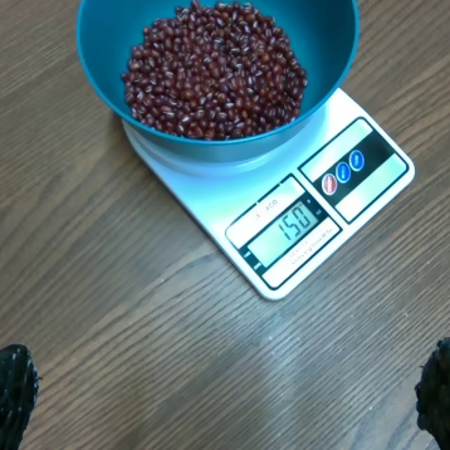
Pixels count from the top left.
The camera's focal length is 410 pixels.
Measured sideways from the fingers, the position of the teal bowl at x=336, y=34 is 7 centimetres right.
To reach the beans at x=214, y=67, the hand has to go left.
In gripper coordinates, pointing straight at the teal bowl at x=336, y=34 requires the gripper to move up.
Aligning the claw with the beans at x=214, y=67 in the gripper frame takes 1 centimetre left and 5 centimetres up.
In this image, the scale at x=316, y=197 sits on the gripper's right.
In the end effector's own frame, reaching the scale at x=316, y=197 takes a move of 6 centimetres right, 4 centimetres down and 20 centimetres forward.
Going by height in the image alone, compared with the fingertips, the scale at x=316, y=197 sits higher.
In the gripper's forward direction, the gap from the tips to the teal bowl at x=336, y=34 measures 22 centimetres.
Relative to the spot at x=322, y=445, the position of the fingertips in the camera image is higher.
